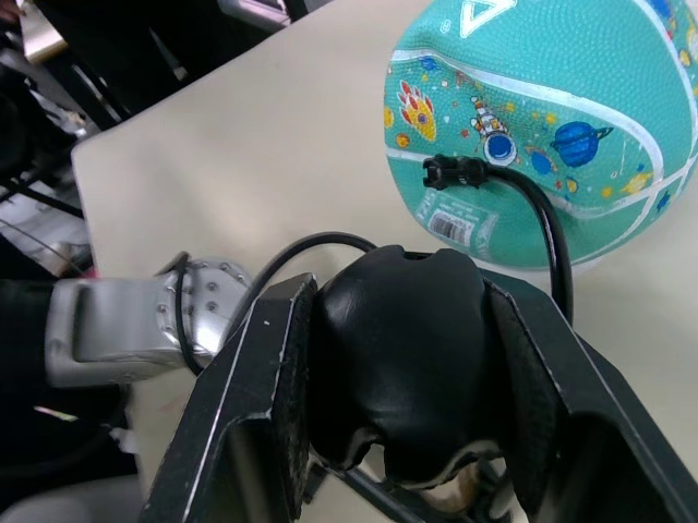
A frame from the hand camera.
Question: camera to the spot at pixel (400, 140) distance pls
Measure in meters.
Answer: 0.250 m

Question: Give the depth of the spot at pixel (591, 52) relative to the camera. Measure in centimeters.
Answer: 17.9 cm

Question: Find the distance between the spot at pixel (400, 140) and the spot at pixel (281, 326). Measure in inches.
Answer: 8.0 in

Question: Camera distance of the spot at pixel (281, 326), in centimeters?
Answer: 6.9 cm

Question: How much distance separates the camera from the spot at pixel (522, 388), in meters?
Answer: 0.066 m

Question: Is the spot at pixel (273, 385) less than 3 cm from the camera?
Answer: no

